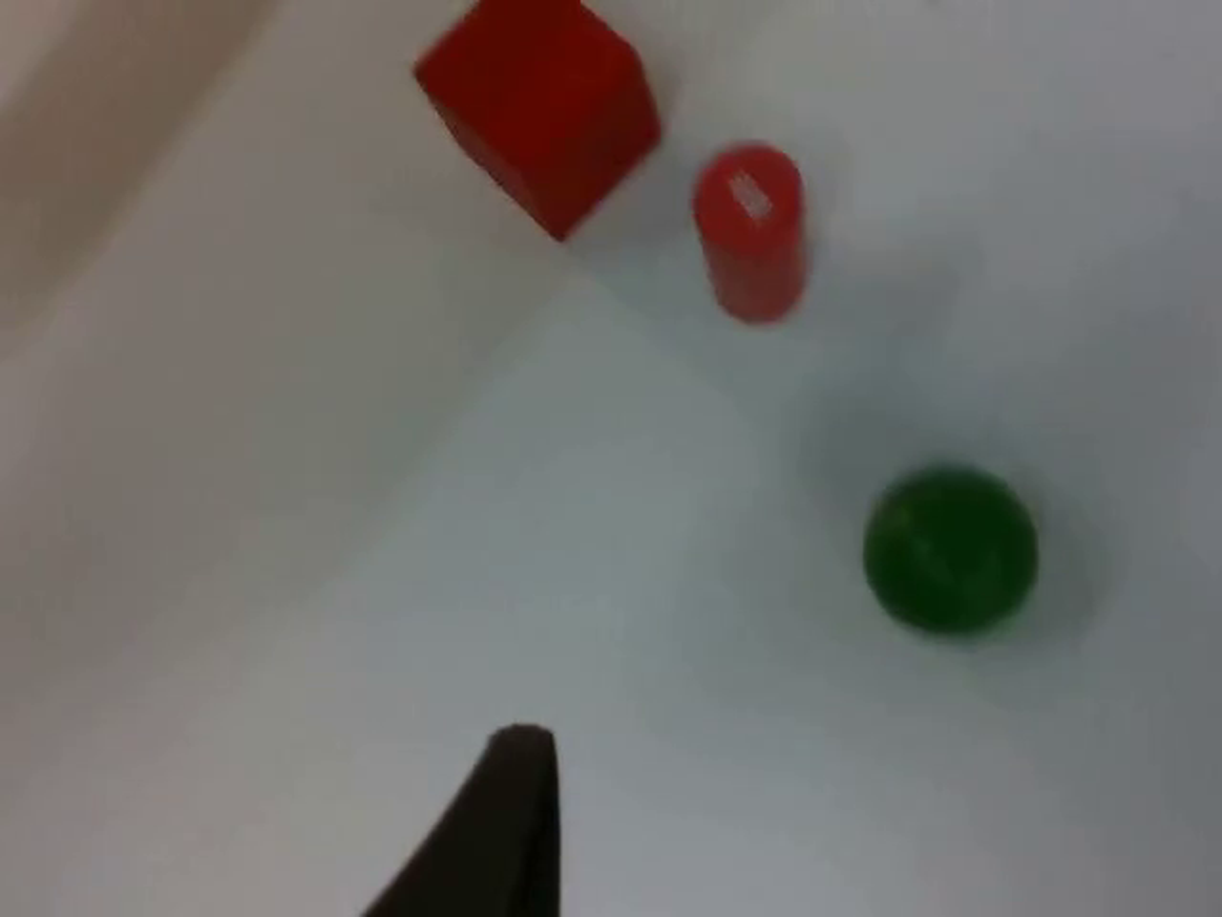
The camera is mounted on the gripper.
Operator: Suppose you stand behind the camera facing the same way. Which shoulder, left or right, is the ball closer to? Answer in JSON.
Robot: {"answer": "right"}
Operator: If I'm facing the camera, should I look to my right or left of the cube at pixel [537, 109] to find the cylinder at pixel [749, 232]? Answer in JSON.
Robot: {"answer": "left"}
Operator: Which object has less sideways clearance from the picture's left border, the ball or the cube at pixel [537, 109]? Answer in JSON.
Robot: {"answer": "the cube"}
